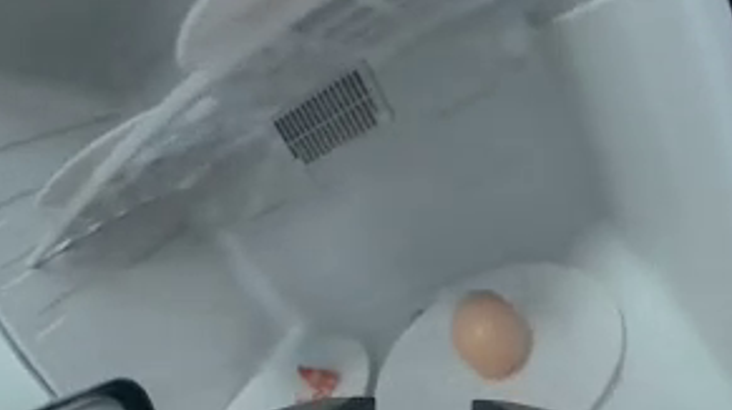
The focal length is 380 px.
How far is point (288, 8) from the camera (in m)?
0.116
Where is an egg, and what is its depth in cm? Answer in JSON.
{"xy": [489, 330], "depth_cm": 20.2}
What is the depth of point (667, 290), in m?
0.177
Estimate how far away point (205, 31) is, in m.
0.114
